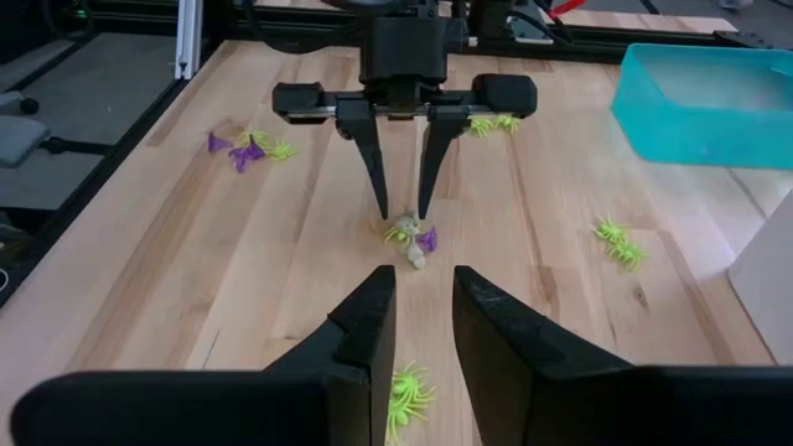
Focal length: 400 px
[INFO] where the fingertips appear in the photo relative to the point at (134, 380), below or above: above
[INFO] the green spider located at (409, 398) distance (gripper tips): 0.153 m
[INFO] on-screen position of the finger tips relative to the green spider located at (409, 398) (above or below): above
